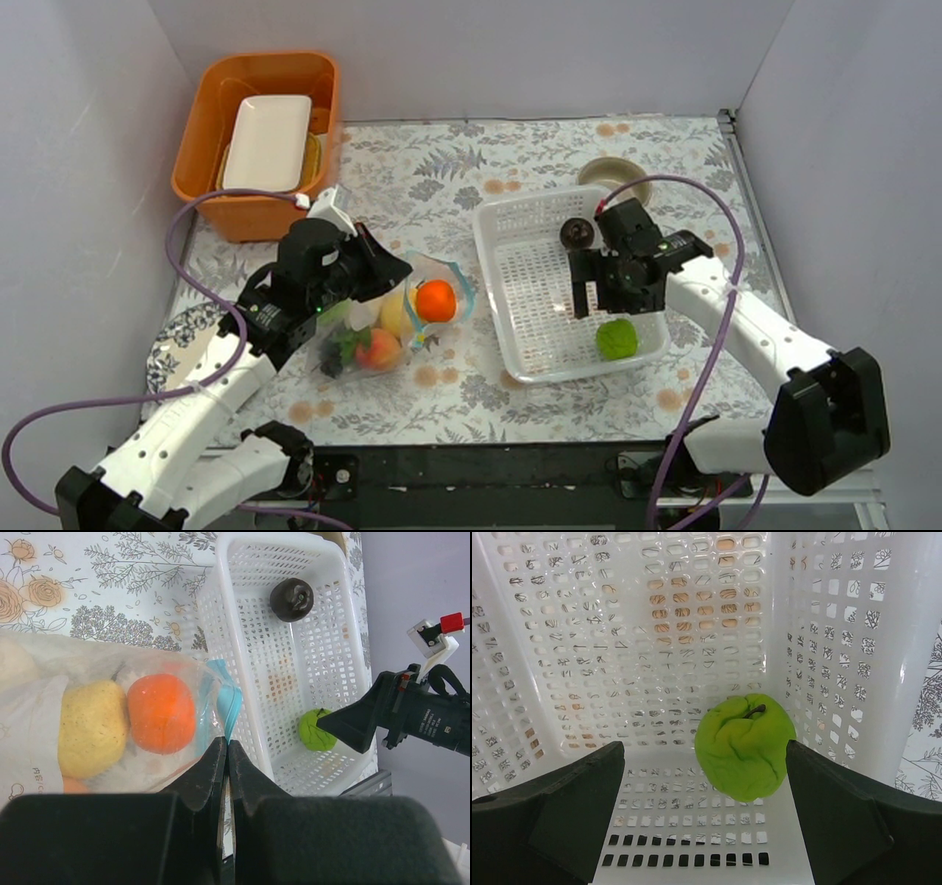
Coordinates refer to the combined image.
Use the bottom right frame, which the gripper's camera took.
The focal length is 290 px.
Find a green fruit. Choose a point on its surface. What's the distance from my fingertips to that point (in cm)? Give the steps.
Where the fingertips would meet: at (704, 749), depth ~ 14.9 cm
Green fruit: at (745, 745), depth ~ 16.7 cm
Ahead = object depth - fingertip depth = 16.7 - 14.9 = 1.8 cm
Right of the fingertips ~ 2.3 cm
Down from the fingertips ~ 0.0 cm
Straight-line distance = sqrt(ahead**2 + right**2 + down**2) = sqrt(1.8**2 + 2.3**2 + 0.0**2) = 2.9 cm
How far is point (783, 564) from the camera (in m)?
0.173
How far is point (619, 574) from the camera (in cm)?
18.8
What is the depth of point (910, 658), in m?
0.103
